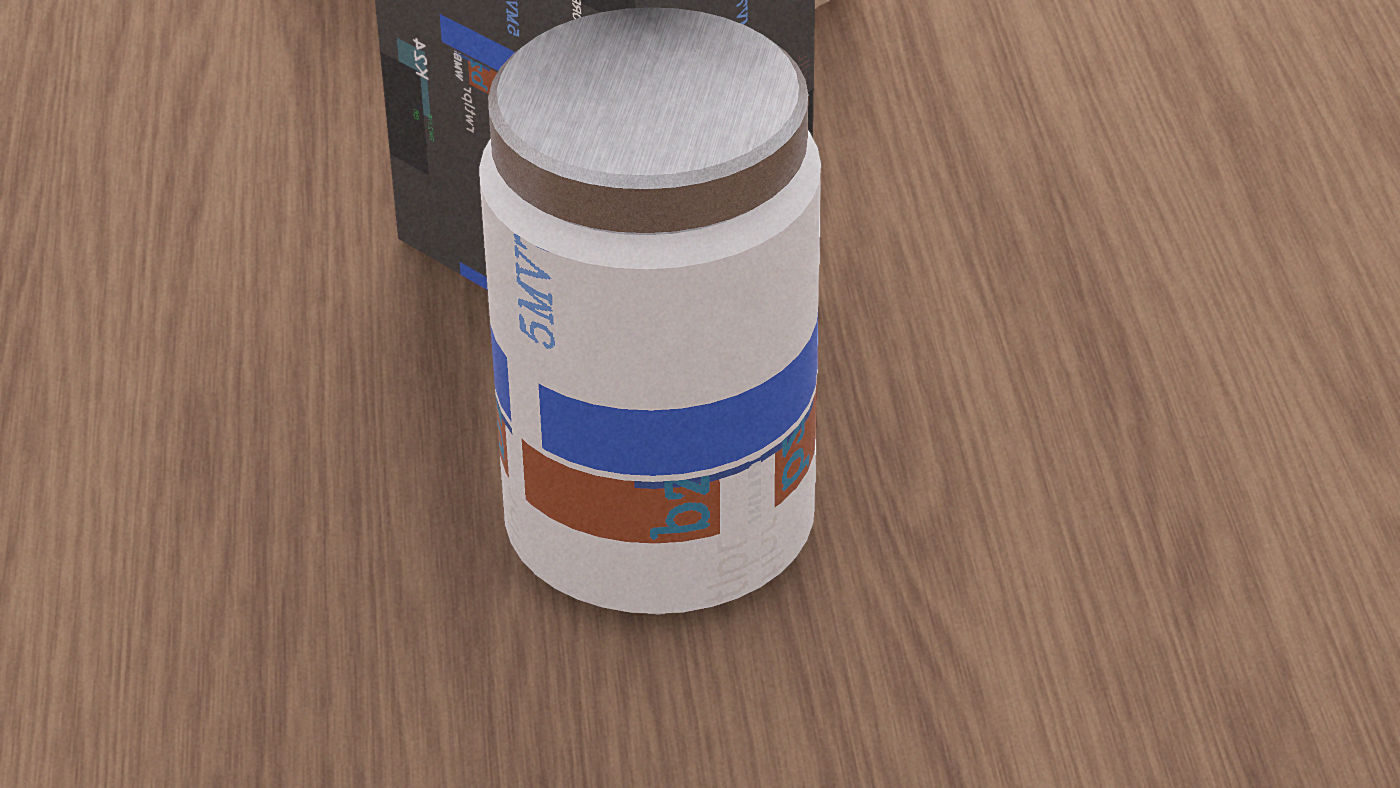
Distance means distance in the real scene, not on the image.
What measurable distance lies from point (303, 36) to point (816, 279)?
277 millimetres

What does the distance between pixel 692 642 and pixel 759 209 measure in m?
0.110

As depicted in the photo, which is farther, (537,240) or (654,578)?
(654,578)

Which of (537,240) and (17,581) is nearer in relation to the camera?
(537,240)

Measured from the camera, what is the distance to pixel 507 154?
59.8cm

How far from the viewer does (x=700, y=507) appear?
0.636 meters

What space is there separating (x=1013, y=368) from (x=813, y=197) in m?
0.135

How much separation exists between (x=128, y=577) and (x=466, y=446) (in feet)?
0.291

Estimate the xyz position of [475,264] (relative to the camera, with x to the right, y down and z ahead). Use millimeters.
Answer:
(-59, -34, 755)

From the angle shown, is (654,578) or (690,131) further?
(654,578)

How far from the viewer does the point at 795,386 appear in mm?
635

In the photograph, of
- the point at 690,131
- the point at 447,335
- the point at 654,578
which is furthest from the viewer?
the point at 447,335

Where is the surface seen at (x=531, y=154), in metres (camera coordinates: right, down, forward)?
(-0.034, -0.049, 0.592)

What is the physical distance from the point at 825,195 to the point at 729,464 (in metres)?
0.174

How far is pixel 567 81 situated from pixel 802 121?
5.1 cm

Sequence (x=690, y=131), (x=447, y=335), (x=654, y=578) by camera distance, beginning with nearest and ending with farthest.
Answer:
(x=690, y=131) < (x=654, y=578) < (x=447, y=335)

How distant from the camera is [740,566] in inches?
25.70

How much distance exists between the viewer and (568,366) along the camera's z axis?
615 millimetres

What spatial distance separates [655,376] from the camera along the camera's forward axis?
61.1cm

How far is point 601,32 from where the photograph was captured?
0.625m

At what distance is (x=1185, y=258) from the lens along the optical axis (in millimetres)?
765

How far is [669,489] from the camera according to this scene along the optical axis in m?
0.631

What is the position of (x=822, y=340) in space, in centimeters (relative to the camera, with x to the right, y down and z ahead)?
(3.1, -1.4, 74.0)
